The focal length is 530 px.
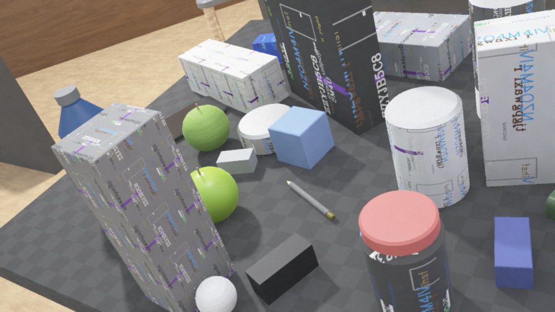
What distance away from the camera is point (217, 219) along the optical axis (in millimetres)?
609

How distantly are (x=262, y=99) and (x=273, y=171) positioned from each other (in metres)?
0.162

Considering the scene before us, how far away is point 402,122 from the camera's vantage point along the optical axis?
0.499 m

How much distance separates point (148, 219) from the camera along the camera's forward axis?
1.503ft

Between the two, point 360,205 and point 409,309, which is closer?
point 409,309

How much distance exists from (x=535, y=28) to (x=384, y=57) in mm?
325

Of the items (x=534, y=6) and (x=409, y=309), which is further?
(x=534, y=6)

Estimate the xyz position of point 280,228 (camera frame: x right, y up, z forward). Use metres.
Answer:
(0.004, -0.081, 0.593)

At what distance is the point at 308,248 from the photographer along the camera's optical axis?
1.689ft

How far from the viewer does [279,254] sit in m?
0.517

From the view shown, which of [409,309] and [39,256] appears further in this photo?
[39,256]

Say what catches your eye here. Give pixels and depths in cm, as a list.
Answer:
- pen [311,200]: 60.5 cm
- block [238,161]: 68.8 cm
- box [145,202]: 45.2 cm

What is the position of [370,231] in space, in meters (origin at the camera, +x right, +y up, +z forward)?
(0.071, -0.058, 0.406)

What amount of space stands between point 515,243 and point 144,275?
0.342 m

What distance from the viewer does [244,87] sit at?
78.0cm

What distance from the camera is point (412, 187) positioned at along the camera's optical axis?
0.539 meters

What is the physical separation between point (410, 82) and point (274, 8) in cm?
22.4

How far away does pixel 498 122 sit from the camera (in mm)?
505
